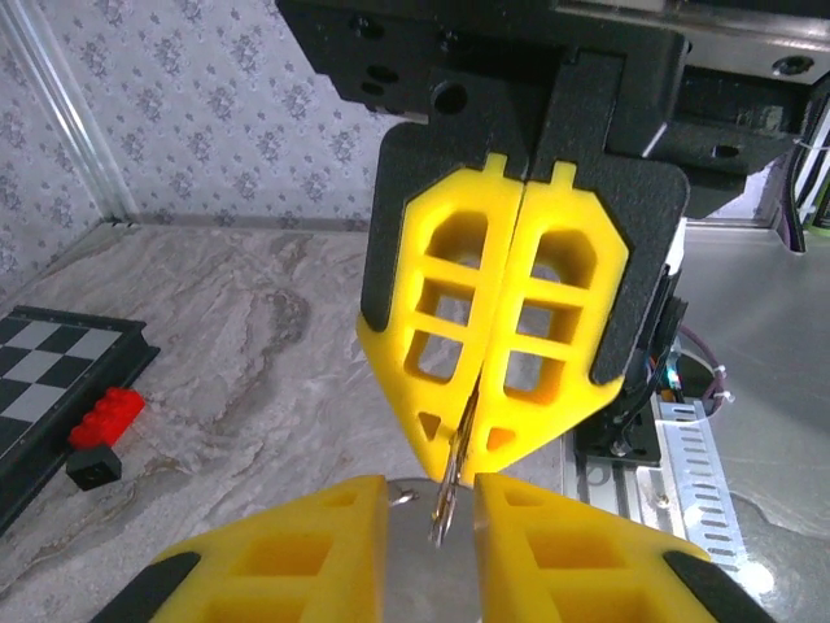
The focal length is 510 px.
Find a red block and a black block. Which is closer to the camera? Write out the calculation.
Red block: at (117, 409), depth ≈ 48.6 cm
Black block: at (94, 467), depth ≈ 43.3 cm
Compare the depths: 43.3 < 48.6
Answer: black block
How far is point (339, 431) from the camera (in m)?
0.47
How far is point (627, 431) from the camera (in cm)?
44.3
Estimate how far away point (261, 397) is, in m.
0.51
